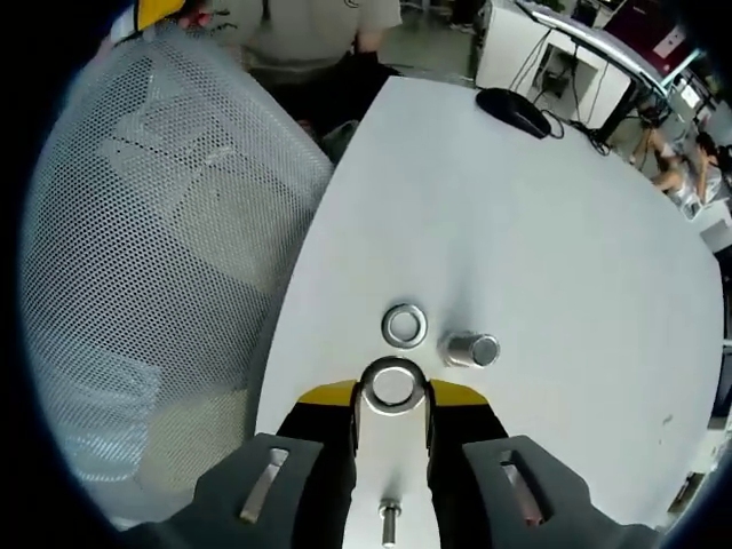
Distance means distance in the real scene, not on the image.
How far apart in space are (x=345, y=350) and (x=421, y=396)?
0.088 meters

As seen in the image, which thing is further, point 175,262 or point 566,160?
point 566,160

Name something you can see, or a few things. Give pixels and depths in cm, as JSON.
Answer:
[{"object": "washer", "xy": [392, 384], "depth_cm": 17.6}, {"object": "white table", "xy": [550, 229], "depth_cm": 20.5}, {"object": "short stud", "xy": [471, 350], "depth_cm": 11.8}]

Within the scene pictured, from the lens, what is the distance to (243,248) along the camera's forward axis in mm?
191

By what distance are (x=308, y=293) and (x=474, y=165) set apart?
0.696ft

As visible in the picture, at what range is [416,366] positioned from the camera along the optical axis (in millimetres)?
119

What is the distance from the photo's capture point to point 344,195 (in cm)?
22.6

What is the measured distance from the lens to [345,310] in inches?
7.69

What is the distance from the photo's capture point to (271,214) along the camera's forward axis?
0.683ft

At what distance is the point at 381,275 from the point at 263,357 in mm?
159

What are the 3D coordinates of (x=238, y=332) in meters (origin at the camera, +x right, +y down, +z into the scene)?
(-0.139, 0.055, 0.198)

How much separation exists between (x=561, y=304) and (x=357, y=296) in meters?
0.191

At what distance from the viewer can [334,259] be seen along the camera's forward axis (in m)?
0.208

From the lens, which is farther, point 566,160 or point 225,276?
point 566,160

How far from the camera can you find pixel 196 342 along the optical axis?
15.6 cm

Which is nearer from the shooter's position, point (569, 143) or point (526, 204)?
point (526, 204)

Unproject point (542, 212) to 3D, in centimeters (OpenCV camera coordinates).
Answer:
(16.9, -6.6, 21.0)

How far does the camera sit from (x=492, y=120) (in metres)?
0.250
